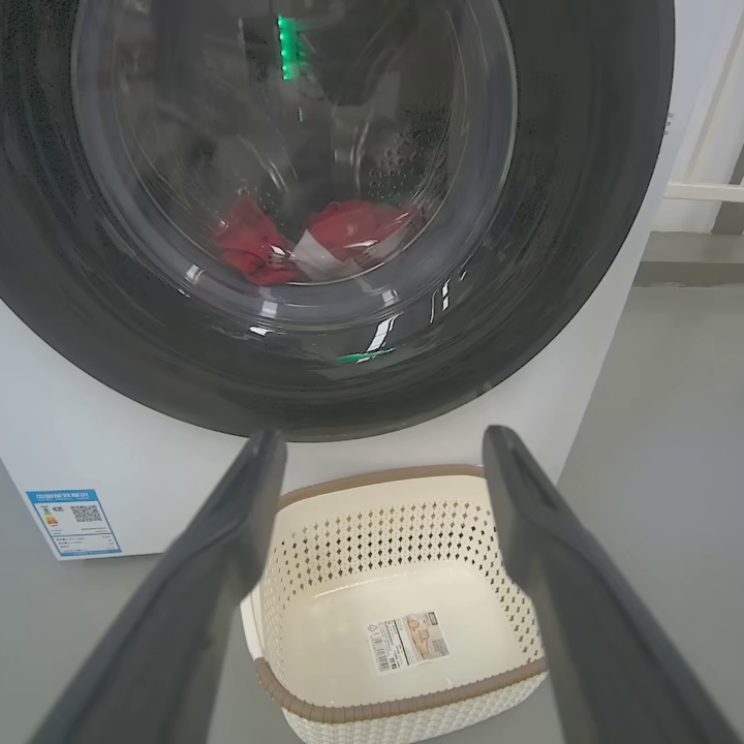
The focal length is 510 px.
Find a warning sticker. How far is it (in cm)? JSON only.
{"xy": [408, 642], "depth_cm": 51.9}
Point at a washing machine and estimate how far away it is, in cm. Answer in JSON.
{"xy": [266, 213], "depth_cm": 46.7}
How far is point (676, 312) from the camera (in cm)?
110.0
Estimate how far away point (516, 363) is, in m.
0.415
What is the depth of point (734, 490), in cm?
69.9
